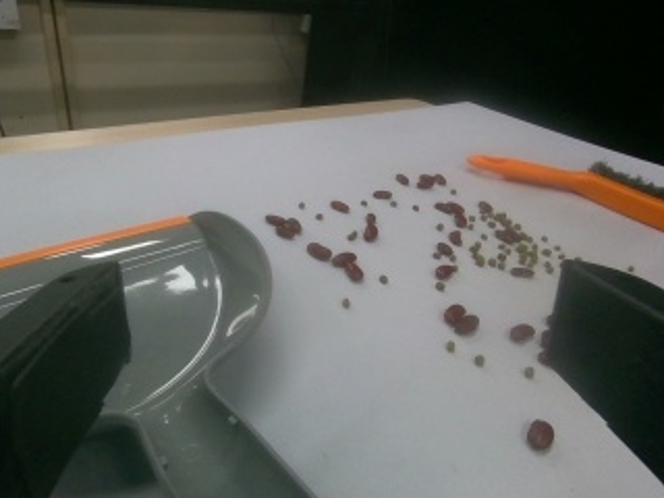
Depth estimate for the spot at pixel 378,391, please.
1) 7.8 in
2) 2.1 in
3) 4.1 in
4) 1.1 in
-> 1
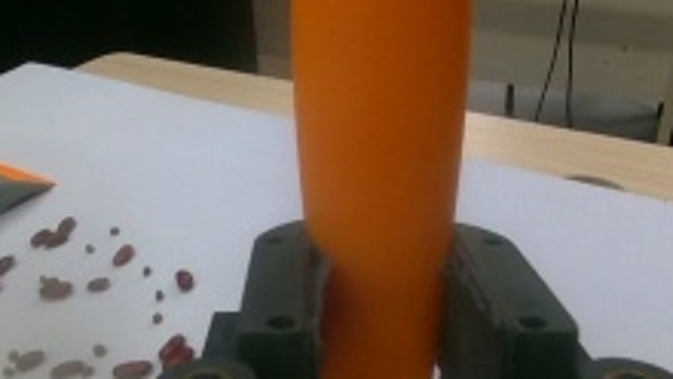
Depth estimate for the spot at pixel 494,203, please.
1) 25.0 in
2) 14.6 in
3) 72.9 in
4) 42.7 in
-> 2
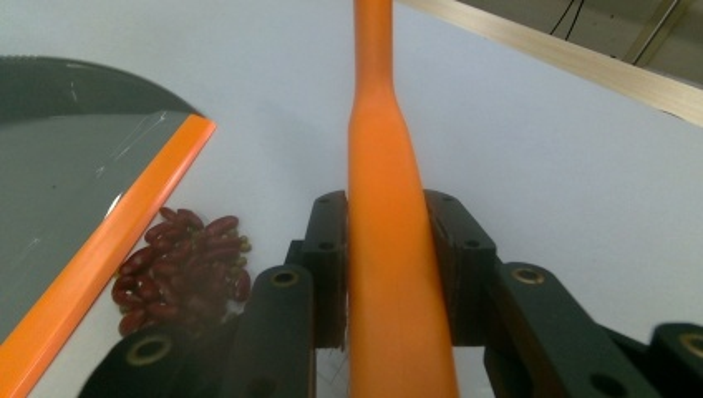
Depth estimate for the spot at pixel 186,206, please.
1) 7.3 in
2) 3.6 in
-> 1
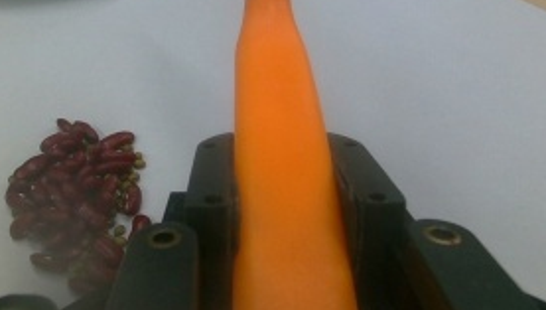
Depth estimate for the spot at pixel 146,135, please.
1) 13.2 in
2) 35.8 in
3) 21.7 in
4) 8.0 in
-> 4
